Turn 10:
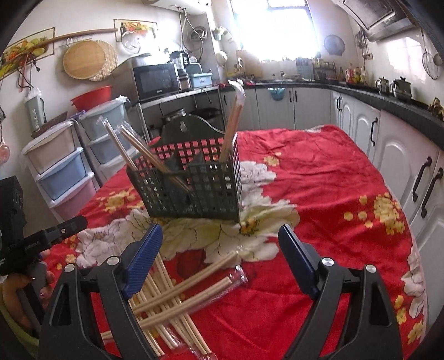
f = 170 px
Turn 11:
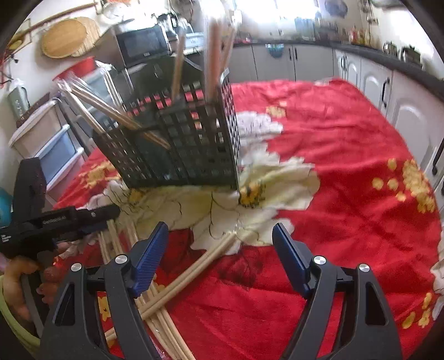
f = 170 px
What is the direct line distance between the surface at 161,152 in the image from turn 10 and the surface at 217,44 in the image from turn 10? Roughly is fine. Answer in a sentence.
In the real scene, the surface at 161,152 in the image from turn 10 and the surface at 217,44 in the image from turn 10 are separated by 237 centimetres, point to point.
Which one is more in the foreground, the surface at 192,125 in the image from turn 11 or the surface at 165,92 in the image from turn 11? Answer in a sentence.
Comparing the surface at 192,125 in the image from turn 11 and the surface at 165,92 in the image from turn 11, the smaller distance from the camera belongs to the surface at 192,125 in the image from turn 11.
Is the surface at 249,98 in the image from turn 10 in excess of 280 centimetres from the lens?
no
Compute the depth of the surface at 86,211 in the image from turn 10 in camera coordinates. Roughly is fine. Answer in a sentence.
The picture puts the surface at 86,211 in the image from turn 10 at a depth of 36 centimetres.
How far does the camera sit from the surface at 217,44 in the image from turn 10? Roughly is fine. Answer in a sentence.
The distance from the camera to the surface at 217,44 in the image from turn 10 is 178 centimetres.
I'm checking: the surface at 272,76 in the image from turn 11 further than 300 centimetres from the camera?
no
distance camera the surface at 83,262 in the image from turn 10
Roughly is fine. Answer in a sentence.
The z-distance from the camera to the surface at 83,262 in the image from turn 10 is 21 centimetres.
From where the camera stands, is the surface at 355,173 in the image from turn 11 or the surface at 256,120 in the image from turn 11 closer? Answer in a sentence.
Between the surface at 355,173 in the image from turn 11 and the surface at 256,120 in the image from turn 11, the one more in the foreground is the surface at 355,173 in the image from turn 11.
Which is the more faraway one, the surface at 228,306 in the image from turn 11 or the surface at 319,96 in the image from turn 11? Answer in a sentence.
When the surface at 228,306 in the image from turn 11 and the surface at 319,96 in the image from turn 11 are compared by camera distance, the farther is the surface at 319,96 in the image from turn 11.
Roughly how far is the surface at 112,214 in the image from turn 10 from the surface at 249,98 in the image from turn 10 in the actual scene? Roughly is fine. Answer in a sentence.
The distance from the surface at 112,214 in the image from turn 10 to the surface at 249,98 in the image from turn 10 is 183 centimetres.
